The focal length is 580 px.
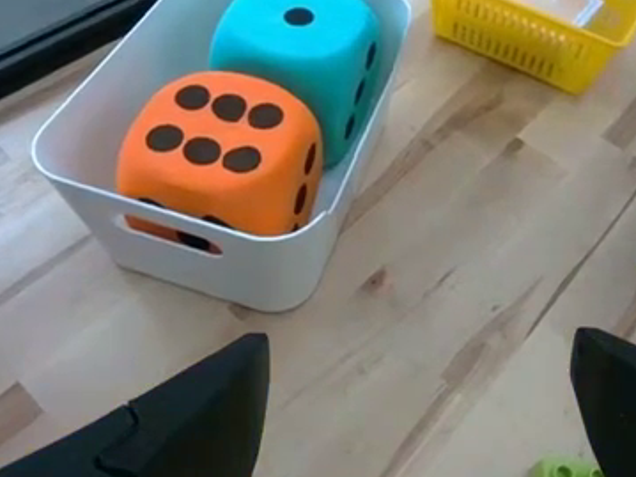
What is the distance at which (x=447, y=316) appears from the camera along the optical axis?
1.015ft

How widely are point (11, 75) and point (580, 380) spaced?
1.392ft

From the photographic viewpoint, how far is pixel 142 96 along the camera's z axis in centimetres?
33.9

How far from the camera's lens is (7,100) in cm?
40.9

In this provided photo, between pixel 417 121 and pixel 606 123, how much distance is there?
0.137 metres

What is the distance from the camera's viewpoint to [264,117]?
0.278 meters

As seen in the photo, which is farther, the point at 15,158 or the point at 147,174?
the point at 15,158

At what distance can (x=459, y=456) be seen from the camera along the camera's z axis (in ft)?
0.875

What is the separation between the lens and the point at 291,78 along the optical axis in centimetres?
30.5

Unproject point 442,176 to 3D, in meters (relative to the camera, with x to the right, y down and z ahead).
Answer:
(0.081, -0.040, 0.367)

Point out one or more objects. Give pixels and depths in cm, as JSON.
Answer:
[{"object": "orange die", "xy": [220, 153], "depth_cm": 26.5}, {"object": "yellow basket", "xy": [542, 0], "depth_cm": 41.0}, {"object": "white tray", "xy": [224, 258], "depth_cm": 27.0}, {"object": "teal die", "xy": [298, 45], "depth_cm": 30.6}]

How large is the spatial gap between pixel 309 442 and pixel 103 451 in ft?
0.727

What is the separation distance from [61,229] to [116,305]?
65 millimetres

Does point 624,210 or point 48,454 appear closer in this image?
point 48,454

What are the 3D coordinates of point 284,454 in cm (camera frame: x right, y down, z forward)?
(-1.5, 10.2, 27.0)

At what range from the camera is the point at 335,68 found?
306mm

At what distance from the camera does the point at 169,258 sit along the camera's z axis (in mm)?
293
